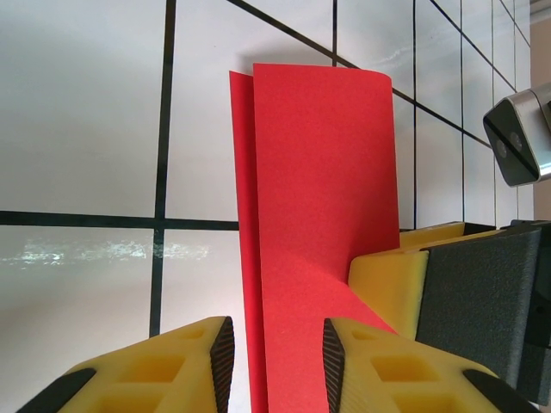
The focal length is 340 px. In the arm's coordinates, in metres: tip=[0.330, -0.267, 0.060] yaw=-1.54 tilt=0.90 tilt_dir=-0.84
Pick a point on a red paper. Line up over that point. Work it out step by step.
Red paper: pixel (328, 197)
Spot straight below the gripper: (186, 304)
Gap right in the picture ≈ 0.057 m
Gap up in the picture ≈ 0.043 m
Picture right, in the arm's axes = (cos(yaw), sin(yaw)) = (cos(-1.54), sin(-1.54)) = (0.031, -1.000)
Picture up, in the arm's axes = (-sin(yaw), cos(yaw)) = (1.000, 0.031)
Move = gap right · picture right + gap up · picture up = 0.057 · (0.031, -1.000) + 0.043 · (1.000, 0.031) = (0.045, -0.056) m
Goal = tip + move = (0.330, -0.267) + (0.045, -0.056) = (0.375, -0.323) m
Distance to move = √(0.045² + (-0.056)²) = 0.072 m
Lined up before the move (within 0.02 m)? 0.072 ≥ 0.02, so no
